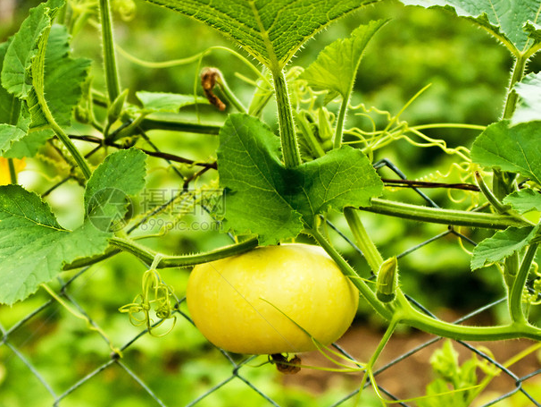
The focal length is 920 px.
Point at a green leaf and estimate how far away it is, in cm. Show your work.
Location: (282, 186)
Opposite edges: (220, 172), (378, 195)
Apparent size = √((378 - 220)² + (195 - 172)²) = 160 px
Real size ≈ 13.7 cm
Distance = focal length · real size / apparent size = 920 · 13.7 / 160 = 78.8 cm
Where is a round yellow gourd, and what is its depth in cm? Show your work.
Location: (272, 300)
Opposite edges: (187, 301), (356, 298)
Apparent size = √((356 - 187)² + (301 - 298)²) = 169 px
Real size ≈ 15.2 cm
Distance = focal length · real size / apparent size = 920 · 15.2 / 169 = 82.7 cm
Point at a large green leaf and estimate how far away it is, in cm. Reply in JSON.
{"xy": [36, 233], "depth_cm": 78.3}
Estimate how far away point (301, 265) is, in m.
0.826
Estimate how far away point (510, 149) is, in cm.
76.3
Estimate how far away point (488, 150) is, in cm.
76.6
